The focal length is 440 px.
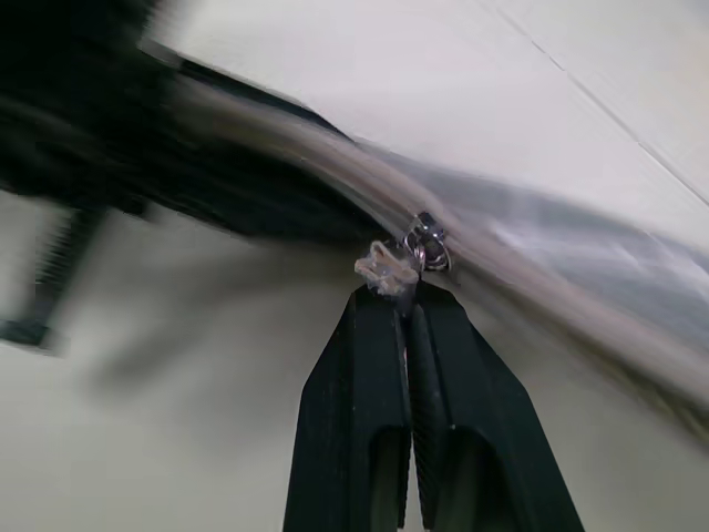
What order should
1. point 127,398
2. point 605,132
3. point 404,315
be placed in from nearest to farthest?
1. point 404,315
2. point 127,398
3. point 605,132

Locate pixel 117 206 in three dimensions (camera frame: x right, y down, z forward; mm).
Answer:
(-51, -13, 95)

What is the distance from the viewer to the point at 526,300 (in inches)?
3.13

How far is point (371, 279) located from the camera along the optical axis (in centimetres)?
8.1

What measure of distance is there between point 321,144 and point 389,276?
34 millimetres

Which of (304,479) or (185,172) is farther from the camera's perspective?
(185,172)

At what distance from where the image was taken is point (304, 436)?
0.198 ft

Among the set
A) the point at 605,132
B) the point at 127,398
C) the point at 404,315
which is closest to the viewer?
the point at 404,315

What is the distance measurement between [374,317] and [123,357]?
0.077m

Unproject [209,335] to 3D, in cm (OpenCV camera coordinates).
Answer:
(-3.8, 1.8, 11.9)

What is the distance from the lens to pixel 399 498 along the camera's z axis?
6.4 centimetres

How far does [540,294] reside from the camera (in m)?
0.079

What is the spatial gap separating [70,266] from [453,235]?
86 millimetres

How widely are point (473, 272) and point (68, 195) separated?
0.278 ft

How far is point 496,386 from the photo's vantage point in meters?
0.065

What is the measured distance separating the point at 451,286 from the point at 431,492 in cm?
3.9

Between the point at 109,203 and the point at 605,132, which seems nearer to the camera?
the point at 109,203

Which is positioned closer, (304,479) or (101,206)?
(304,479)

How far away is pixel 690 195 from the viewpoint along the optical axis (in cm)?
23.3

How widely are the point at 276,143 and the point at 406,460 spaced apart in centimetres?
6.9

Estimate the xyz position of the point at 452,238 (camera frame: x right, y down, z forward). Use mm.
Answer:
(20, -6, 86)

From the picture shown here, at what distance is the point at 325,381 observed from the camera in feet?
0.218

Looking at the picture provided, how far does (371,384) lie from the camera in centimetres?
6.2
